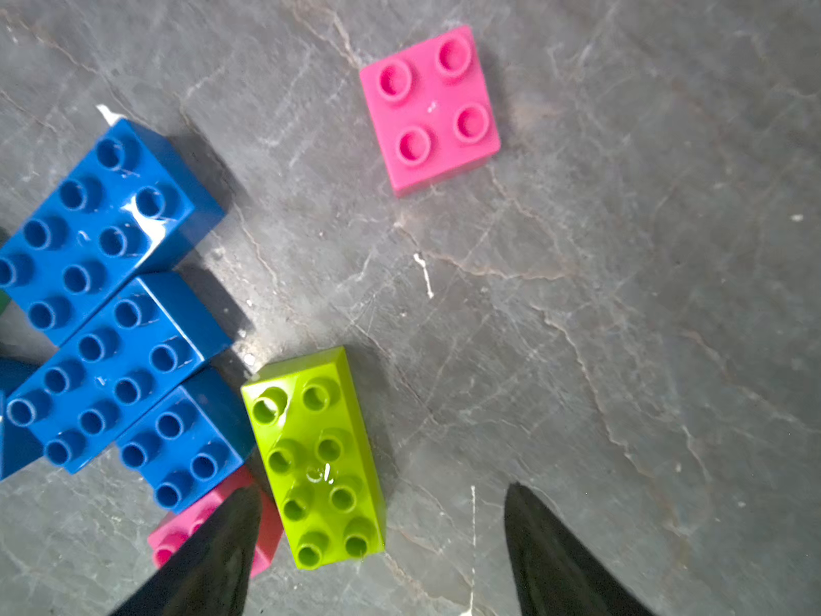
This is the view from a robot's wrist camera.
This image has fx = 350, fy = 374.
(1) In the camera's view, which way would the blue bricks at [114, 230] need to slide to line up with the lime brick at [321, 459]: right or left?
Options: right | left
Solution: right
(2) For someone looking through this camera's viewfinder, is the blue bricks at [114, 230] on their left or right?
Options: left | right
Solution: left
